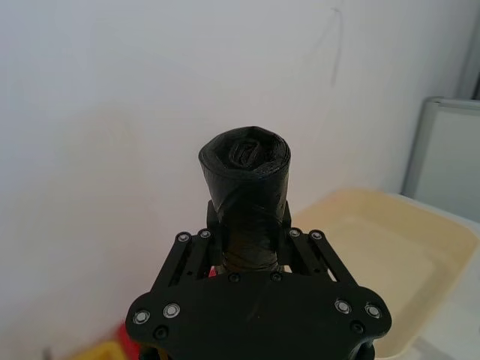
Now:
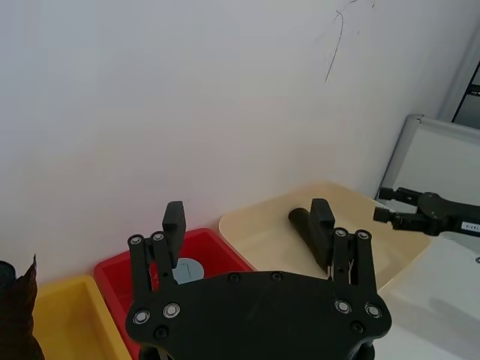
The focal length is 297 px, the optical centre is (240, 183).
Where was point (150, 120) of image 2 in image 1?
[151, 166]
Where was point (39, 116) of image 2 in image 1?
[31, 190]
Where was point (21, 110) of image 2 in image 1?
[10, 188]
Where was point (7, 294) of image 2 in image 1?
out of view
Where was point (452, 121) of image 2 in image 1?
[473, 98]
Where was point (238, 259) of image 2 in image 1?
hidden
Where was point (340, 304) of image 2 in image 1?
on the gripper
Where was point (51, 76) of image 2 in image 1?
[36, 146]
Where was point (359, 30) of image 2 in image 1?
[361, 23]
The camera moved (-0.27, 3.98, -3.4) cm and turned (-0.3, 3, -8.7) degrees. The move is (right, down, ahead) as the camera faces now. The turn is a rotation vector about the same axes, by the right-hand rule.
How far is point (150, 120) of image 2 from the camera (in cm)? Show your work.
In image 1: (151, 166)
Lens distortion: small
With the camera's turn undone = (151, 166) rotated by (0.3, -3, 8.7) degrees = (138, 149)
Parallax in y = 149 − 120 = 29 px
Pixels from centre = 149 − 183 = -34 px
Depth = (focal length × move down − pixels from centre × move ahead) / parallax = (297 × 3.98 − (-34) × (-3.4)) / 29 = (1182.06 − 115.6) / 29 = 1066.46 / 29 = 36.8 cm
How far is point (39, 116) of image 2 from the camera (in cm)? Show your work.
In image 1: (31, 190)
Lens distortion: small
With the camera's turn undone = (31, 190) rotated by (0.3, -3, 8.7) degrees = (8, 155)
Parallax in y = 155 − 116 = 39 px
Pixels from centre = 155 − 183 = -28 px
Depth = (focal length × move down − pixels from centre × move ahead) / parallax = (297 × 3.98 − (-28) × (-3.4)) / 39 = (1182.06 − 95.2) / 39 = 1086.86 / 39 = 27.9 cm
